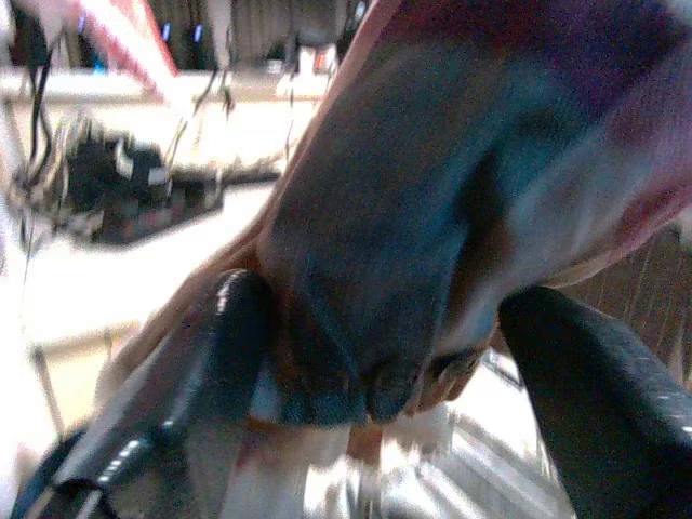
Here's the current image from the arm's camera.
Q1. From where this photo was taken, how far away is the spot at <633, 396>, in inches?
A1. Approx. 2.4 inches

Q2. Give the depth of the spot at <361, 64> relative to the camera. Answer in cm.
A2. Approx. 8.2 centimetres

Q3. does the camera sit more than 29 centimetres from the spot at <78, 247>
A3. Yes

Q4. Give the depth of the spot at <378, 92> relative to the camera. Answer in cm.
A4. Approx. 7.7 centimetres

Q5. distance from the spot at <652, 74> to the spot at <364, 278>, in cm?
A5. Approx. 5.6 centimetres

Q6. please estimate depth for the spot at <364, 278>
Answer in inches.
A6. Approx. 3.2 inches

